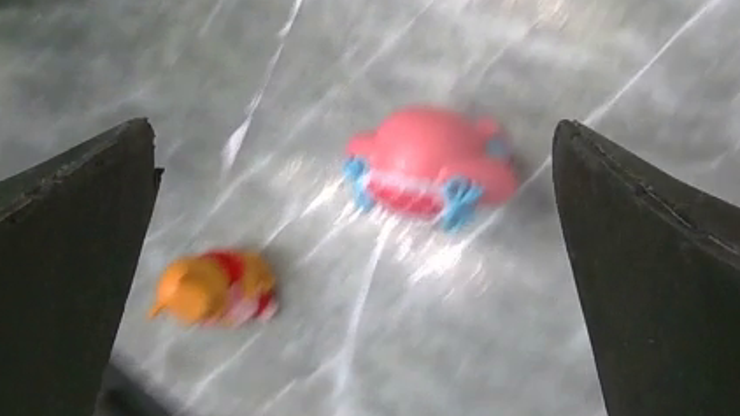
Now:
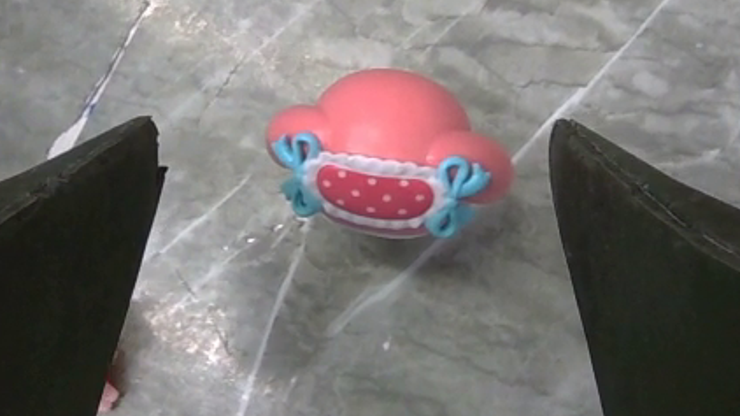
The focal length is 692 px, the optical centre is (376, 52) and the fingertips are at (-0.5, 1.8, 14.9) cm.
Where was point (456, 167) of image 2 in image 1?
[458, 184]
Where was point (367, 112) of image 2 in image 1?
[402, 141]
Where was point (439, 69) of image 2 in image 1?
[491, 88]
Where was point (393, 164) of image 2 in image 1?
[415, 181]
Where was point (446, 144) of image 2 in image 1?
[451, 168]
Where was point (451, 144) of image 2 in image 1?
[456, 167]
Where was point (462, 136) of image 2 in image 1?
[465, 160]
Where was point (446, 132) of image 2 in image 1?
[453, 158]
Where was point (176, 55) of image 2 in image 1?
[303, 76]
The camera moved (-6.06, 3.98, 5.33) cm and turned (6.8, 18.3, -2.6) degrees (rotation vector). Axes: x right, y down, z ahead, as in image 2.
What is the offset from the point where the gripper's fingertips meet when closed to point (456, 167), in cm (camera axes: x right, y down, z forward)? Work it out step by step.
Match in image 1: (458, 184)
Lens distortion: small
Without the rotation = (458, 184) rotated by (-6.8, -18.3, 2.6) degrees = (225, 273)
Disparity in x = 225 - 456 = -231 px
Pixels from centre = 225 - 376 = -151 px
Depth = (focal length × move right - pixels from centre × move ahead) / disparity = (692 × (-6.06) - (-151) × 5.33) / (-231) = (-4193.52 - (-804.83)) / (-231) = -3388.69 / (-231) = 14.7 cm
Right of the camera = (x - centre x) × depth / focal length = (456 - 376) × 14.7 / 692 = 1.7 cm
Down from the camera = (y - centre y) × depth / focal length = (167 - 52) × 14.7 / 692 = 2.4 cm
Offset = (right, down, depth) - fingertips = (1.7, 2.4, 14.7) - (-0.5, 1.8, 14.9) = (2.2, 0.6, -0.2) cm
Between the fingers? maybe
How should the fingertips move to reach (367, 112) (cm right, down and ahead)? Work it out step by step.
Match in image 1: (402, 141)
Lens distortion: small
Without the rotation = (402, 141) rotated by (-6.8, -18.3, 2.6) degrees = (167, 228)
Disparity in x = 167 - 367 = -200 px
Pixels from centre = 167 - 376 = -209 px
Depth = (focal length × move right - pixels from centre × move ahead) / disparity = (692 × (-6.06) - (-209) × 5.33) / (-200) = (-4193.52 - (-1113.97)) / (-200) = -3079.55 / (-200) = 15.4 cm
Right of the camera = (x - centre x) × depth / focal length = (367 - 376) × 15.4 / 692 = -0.2 cm
Down from the camera = (y - centre y) × depth / focal length = (112 - 52) × 15.4 / 692 = 1.3 cm
Offset = (right, down, depth) - fingertips = (-0.2, 1.3, 15.4) - (-0.5, 1.8, 14.9) = (0.3, -0.5, 0.5) cm
Between the fingers? maybe
